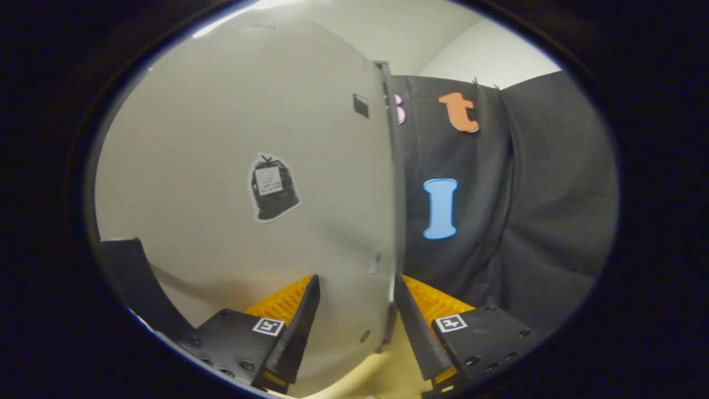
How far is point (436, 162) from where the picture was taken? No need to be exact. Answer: 689 millimetres
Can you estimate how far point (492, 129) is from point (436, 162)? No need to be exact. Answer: 372 millimetres
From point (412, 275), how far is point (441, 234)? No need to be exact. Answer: 263 millimetres
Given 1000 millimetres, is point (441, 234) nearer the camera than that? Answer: Yes
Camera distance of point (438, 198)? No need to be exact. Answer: 706 millimetres
